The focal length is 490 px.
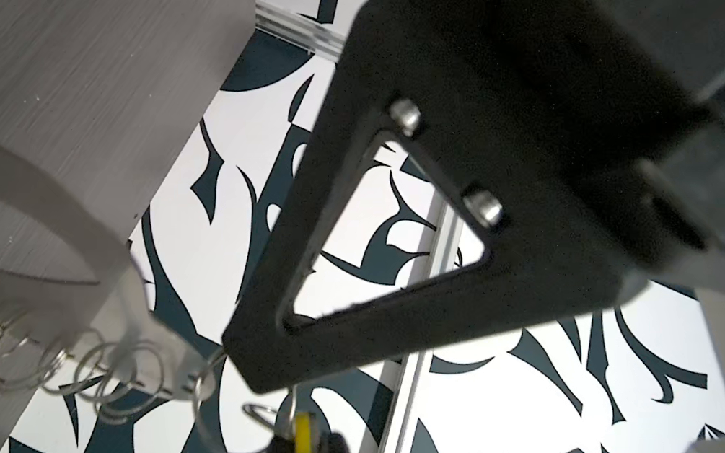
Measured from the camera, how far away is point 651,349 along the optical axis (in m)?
0.751

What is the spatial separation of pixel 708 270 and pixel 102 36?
434mm

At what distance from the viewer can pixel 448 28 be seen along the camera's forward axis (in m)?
0.087

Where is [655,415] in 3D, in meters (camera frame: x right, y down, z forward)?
(0.383, 0.230, 0.719)

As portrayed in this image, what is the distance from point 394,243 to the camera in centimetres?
72.8

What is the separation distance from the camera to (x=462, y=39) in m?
0.087

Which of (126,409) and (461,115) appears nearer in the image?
(461,115)

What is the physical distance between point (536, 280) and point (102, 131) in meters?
0.455

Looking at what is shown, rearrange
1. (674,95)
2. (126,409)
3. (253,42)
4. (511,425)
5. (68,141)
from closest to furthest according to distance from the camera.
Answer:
(674,95) < (68,141) < (126,409) < (511,425) < (253,42)

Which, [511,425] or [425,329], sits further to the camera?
[511,425]

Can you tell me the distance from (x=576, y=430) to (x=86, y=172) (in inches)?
25.91

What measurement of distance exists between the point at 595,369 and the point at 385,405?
29.7cm

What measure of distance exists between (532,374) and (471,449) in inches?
5.05

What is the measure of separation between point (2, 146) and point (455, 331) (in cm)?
35.6

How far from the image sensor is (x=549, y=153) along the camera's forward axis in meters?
0.085

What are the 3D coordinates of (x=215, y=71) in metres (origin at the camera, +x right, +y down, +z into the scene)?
(-0.214, -0.209, 0.660)

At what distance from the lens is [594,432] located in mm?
690

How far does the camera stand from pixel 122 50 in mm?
412

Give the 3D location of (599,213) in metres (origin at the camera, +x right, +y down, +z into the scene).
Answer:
(0.038, -0.002, 0.083)

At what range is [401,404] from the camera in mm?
620

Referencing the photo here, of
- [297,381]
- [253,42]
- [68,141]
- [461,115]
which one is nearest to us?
[461,115]

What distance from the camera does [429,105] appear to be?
0.090 m

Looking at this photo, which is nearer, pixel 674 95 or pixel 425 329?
pixel 674 95
